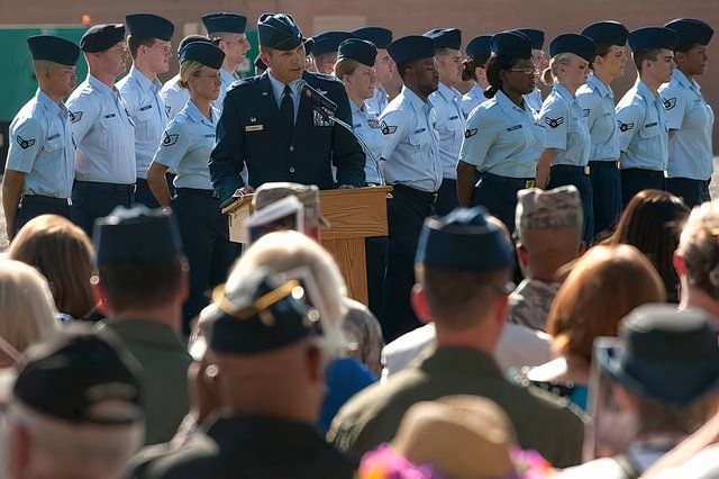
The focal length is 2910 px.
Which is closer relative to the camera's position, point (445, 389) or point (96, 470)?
point (96, 470)

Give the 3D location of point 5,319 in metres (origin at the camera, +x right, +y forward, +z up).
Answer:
(-0.86, 7.02, -0.19)

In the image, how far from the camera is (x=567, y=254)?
30.3 ft

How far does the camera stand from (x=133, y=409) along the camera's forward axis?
14.1 ft

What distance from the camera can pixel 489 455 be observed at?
4.12 meters

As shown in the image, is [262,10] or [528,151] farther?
[262,10]

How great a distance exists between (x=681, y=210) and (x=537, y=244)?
1.14 m

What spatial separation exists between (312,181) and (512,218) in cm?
382

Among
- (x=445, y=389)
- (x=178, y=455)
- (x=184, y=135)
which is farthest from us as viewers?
(x=184, y=135)

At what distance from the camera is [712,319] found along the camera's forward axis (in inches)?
285

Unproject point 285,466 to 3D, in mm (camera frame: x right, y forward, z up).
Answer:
(-121, 4785, -373)

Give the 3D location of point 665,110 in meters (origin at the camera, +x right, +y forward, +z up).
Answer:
(2.35, 22.30, 0.99)

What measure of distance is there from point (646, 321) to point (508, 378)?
1.42 m

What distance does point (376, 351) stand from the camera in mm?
8508

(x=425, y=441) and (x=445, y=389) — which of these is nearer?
(x=425, y=441)

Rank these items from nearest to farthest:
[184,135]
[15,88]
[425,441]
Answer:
[425,441], [184,135], [15,88]

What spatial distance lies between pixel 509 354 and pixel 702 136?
1458cm

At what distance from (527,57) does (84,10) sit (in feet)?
106

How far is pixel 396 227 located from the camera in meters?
18.1

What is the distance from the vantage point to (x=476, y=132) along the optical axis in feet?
61.7

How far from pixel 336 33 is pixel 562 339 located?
710 inches

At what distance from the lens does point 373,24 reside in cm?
4959

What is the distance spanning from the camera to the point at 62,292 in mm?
8977
